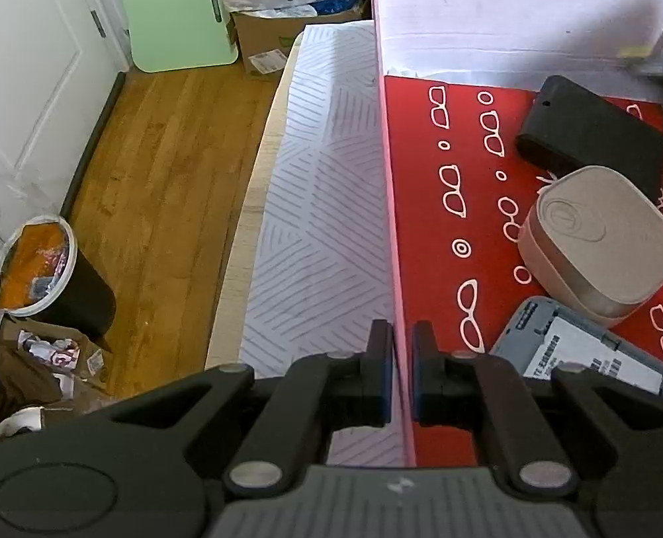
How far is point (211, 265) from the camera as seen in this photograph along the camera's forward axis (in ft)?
3.590

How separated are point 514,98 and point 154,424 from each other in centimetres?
28.2

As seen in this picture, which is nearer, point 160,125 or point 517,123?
point 517,123

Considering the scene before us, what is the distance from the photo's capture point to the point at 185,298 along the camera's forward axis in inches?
41.78

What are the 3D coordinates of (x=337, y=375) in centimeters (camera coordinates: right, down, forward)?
(0.1, 2.2, 9.9)

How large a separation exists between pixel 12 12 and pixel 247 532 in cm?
130.9

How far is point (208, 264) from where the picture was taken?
1.095m

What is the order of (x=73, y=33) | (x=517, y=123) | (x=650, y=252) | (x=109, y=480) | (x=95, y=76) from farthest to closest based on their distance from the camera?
(x=95, y=76), (x=73, y=33), (x=517, y=123), (x=650, y=252), (x=109, y=480)

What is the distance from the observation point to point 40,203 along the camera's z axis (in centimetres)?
111.2

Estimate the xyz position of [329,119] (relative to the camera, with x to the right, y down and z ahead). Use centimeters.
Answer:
(-0.2, -9.4, 30.4)

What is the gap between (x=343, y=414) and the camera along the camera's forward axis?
97mm

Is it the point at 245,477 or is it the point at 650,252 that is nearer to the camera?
the point at 245,477

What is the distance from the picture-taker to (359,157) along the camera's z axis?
0.284 metres

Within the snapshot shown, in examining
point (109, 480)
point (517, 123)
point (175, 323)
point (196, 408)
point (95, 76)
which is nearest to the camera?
point (109, 480)

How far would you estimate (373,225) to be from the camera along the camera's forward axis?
259mm

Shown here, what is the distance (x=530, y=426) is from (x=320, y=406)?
0.036m

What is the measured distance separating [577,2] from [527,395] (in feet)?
0.855

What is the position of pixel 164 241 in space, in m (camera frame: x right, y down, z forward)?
(-0.401, -0.059, 1.140)

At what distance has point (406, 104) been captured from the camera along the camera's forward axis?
0.904 ft

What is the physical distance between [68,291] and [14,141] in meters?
0.448

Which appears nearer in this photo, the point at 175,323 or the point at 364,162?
the point at 364,162

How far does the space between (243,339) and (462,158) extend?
15.0cm

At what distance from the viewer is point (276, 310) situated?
0.246 metres
